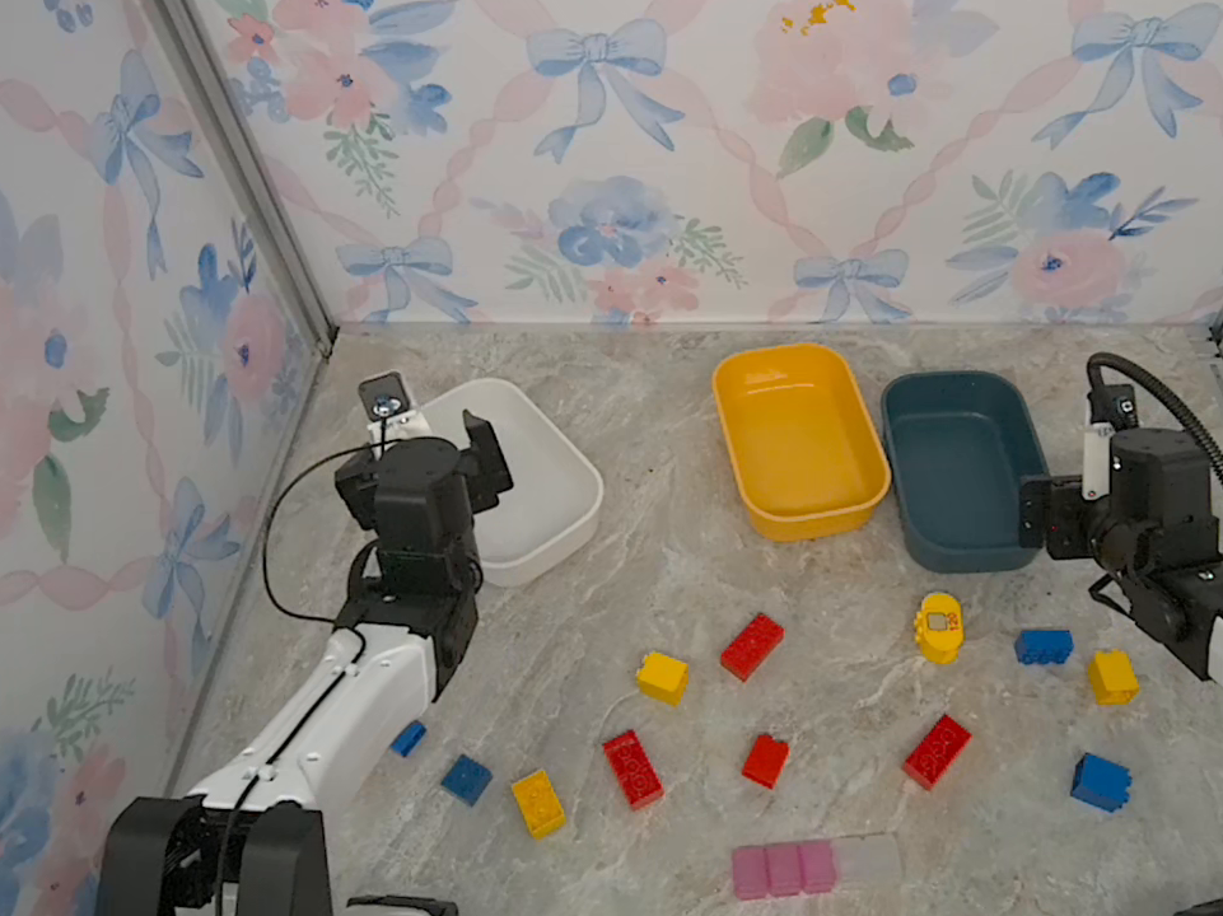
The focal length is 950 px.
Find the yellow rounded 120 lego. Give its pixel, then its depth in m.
(941, 615), 0.945 m
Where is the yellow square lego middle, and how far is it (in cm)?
(661, 677), 90.9 cm
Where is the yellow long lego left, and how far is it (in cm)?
(536, 790), 84.8 cm
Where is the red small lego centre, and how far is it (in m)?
(768, 756), 0.881 m
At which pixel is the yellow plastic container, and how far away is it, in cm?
(799, 434), 116.7 cm
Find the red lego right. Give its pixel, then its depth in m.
(946, 735), 0.880 m
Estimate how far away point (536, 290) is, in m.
1.223
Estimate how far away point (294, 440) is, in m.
1.185
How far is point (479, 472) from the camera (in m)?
0.785
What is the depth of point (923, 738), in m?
0.883
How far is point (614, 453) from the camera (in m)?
1.110
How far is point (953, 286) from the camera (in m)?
1.223
